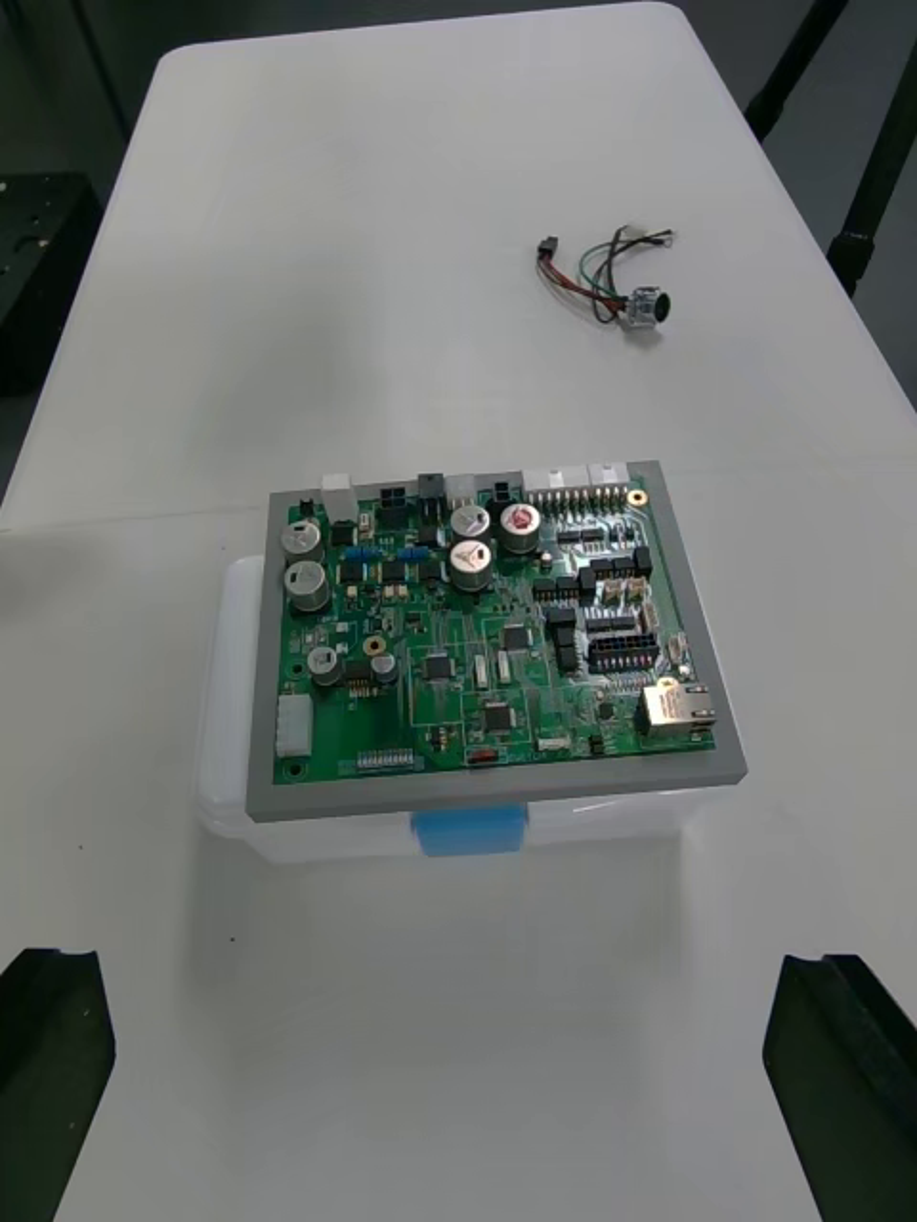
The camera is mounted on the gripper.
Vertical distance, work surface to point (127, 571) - 0.0 centimetres
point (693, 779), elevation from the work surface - 14.4 centimetres
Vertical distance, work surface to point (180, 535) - 0.0 centimetres
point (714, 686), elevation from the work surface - 15.0 centimetres
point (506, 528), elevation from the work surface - 16.6 centimetres
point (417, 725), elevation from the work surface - 14.8 centimetres
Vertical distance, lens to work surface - 42.2 centimetres
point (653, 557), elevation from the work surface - 15.1 centimetres
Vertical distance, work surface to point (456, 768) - 14.7 centimetres
